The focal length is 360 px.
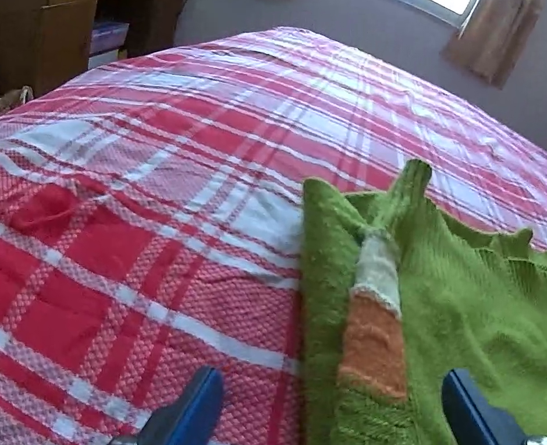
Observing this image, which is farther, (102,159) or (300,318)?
(102,159)

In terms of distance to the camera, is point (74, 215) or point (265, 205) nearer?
point (74, 215)

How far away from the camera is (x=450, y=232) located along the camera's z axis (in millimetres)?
232

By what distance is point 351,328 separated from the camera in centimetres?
11.7

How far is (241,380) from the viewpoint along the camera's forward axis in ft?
0.371

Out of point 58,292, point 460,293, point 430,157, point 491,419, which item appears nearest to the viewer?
point 491,419

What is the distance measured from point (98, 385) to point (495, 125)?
1123mm

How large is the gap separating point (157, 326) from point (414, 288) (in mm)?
115

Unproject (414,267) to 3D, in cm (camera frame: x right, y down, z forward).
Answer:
(7.1, 2.2, 17.0)

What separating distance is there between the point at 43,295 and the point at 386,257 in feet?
0.457

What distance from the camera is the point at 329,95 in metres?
0.427

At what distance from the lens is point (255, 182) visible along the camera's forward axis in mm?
211

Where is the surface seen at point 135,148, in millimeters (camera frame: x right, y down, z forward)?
(-84, -47, 202)

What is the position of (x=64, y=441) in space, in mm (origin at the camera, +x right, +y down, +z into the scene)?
(-65, 60, 77)

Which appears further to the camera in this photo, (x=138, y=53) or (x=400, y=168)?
(x=138, y=53)

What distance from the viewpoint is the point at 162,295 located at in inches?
5.12

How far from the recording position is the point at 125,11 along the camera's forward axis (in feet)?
5.054

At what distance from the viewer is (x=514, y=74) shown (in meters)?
1.546

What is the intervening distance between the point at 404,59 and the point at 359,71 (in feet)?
4.311

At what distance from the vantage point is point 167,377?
0.346 feet

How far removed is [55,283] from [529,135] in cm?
229.1

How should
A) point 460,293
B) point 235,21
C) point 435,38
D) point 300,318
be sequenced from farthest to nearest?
point 235,21
point 435,38
point 460,293
point 300,318

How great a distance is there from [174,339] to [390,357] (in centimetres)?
7.5
